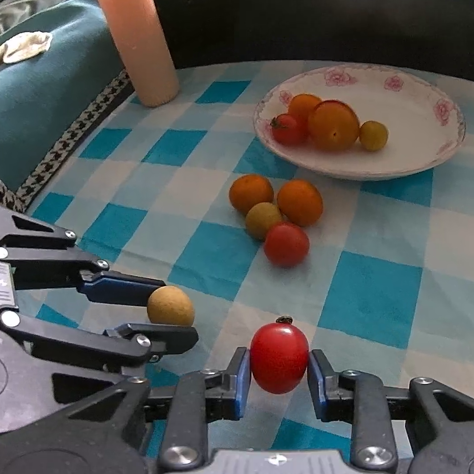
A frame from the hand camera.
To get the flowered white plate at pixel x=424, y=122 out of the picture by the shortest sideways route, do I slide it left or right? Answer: Right
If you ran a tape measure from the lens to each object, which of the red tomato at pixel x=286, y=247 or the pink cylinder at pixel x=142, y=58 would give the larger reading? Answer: The pink cylinder
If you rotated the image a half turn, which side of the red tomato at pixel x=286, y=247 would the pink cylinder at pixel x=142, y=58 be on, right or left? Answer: Right
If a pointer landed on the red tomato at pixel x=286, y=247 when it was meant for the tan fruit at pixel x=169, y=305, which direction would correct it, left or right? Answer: Left
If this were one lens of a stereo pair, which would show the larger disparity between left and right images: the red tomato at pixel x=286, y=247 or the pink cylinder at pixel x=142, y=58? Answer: The red tomato
